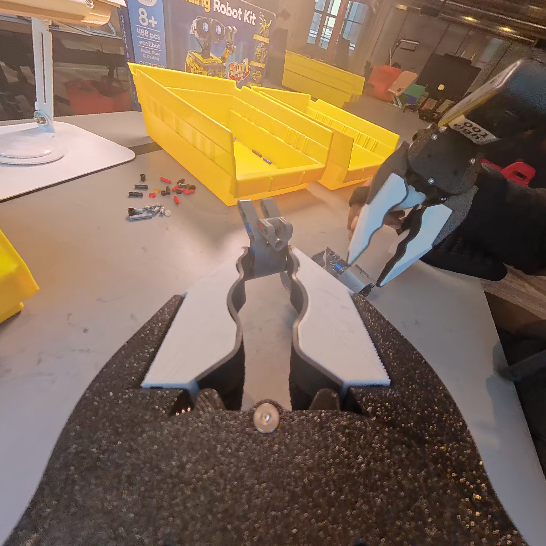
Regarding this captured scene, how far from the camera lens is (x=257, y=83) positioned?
613 mm

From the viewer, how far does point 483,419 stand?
203 millimetres

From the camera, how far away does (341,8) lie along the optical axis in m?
3.991

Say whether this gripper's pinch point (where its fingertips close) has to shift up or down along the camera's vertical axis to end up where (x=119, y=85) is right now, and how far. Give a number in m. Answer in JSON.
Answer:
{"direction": "up", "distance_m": 1.508}

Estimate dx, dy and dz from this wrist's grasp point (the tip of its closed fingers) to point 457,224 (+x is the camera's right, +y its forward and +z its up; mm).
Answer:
(186, 77, 35)

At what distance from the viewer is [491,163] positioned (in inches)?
41.64

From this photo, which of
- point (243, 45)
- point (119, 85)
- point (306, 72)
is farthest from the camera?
point (119, 85)

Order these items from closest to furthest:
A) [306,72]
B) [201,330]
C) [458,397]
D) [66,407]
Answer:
[201,330]
[66,407]
[458,397]
[306,72]

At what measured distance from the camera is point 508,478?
0.174m

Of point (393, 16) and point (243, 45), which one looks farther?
point (393, 16)

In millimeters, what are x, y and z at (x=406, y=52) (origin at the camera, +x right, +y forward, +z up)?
(2257, 3881, 3741)

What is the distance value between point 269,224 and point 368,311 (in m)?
0.072

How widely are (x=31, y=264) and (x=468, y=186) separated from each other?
0.412 m

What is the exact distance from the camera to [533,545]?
0.150 meters

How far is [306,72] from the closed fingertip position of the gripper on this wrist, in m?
1.027

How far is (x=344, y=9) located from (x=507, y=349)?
6.070 meters

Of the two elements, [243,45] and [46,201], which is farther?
[243,45]

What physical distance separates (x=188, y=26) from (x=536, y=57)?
6.609m

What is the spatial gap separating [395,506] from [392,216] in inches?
11.39

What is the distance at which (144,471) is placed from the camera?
0.044 metres

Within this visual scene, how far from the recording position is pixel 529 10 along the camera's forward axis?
381.9cm

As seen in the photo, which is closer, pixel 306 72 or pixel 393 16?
pixel 306 72

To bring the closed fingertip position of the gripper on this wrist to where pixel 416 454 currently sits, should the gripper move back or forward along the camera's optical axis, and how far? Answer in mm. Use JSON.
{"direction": "back", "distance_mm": 106}

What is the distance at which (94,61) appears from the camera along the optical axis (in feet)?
5.122

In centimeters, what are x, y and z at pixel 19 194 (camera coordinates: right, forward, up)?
(-28.0, 25.3, 8.6)

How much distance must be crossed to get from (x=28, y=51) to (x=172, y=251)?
2112mm

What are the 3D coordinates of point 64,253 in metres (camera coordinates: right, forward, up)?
(-0.196, 0.216, 0.018)
